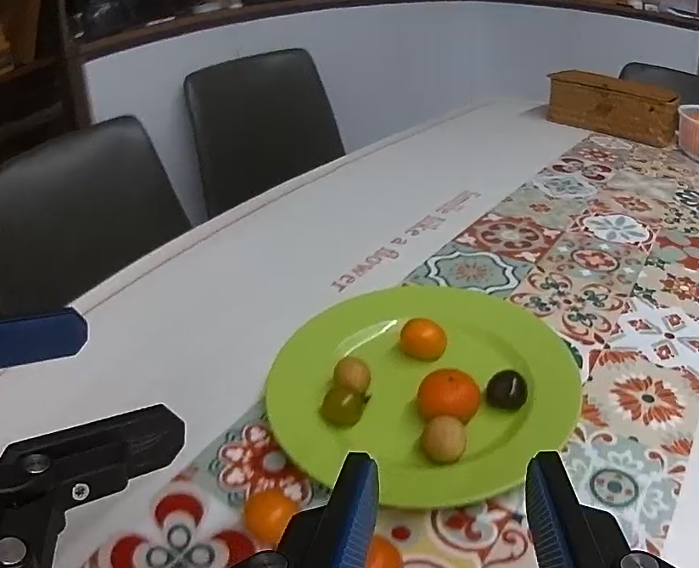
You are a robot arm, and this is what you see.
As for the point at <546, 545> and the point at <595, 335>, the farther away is the point at <595, 335>.
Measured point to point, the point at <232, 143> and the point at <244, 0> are 68 cm apart.
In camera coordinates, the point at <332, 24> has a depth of 135 cm.
